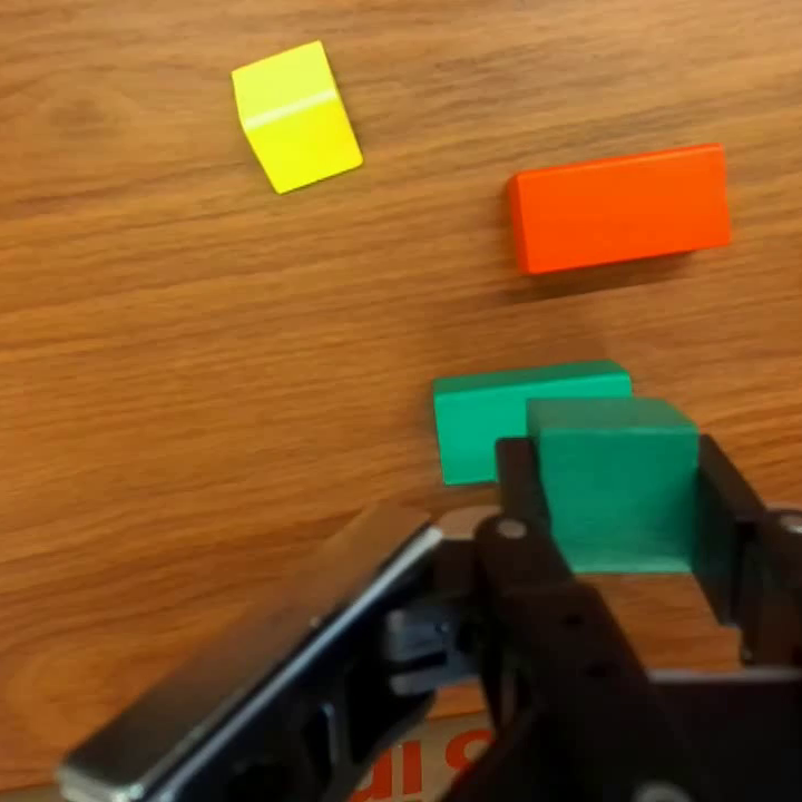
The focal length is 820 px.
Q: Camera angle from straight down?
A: 10°.
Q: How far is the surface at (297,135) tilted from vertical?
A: 44°.
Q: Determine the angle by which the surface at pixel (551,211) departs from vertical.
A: 88°.
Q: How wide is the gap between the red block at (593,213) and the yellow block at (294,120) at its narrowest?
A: 4.9 cm.
